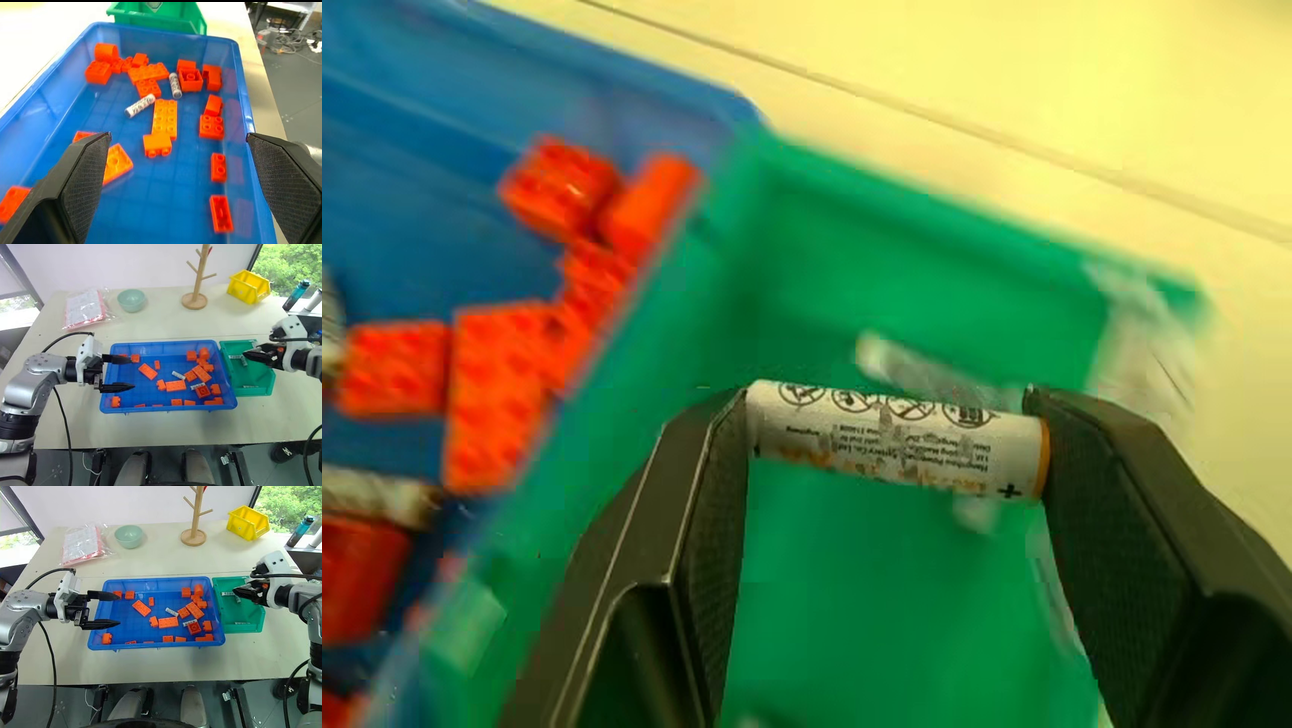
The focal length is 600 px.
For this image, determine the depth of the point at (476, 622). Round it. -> 11 cm.
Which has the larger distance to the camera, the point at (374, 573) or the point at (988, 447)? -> The point at (374, 573).
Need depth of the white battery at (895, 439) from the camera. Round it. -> 9 cm.
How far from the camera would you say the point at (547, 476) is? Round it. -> 12 cm.
